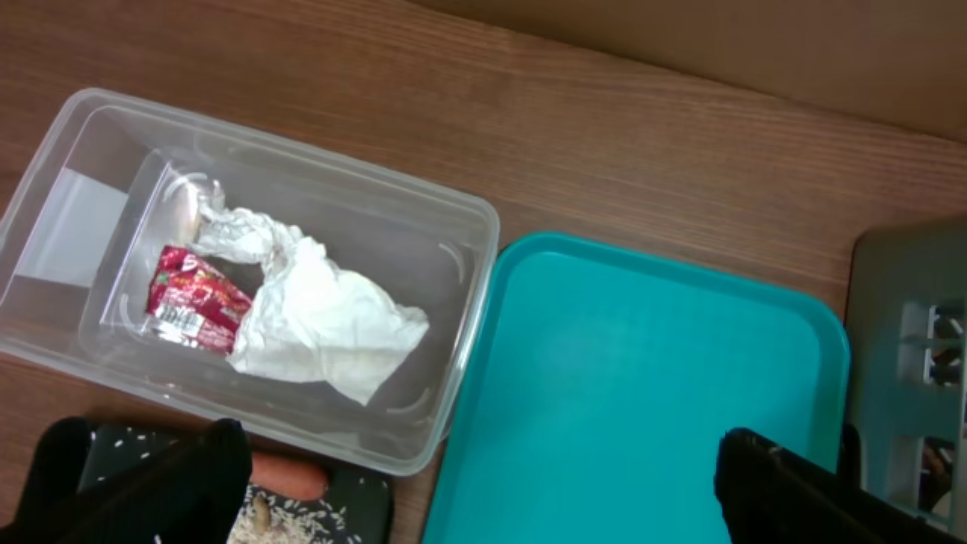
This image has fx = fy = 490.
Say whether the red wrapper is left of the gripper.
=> Yep
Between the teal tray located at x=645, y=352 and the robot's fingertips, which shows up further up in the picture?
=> The teal tray located at x=645, y=352
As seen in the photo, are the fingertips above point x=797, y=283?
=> Nope
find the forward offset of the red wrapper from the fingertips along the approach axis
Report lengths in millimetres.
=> ~261 mm
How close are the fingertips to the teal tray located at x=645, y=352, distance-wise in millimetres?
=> ~347 mm
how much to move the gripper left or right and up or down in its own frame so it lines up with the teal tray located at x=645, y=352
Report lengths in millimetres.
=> 135 mm right; 170 mm down
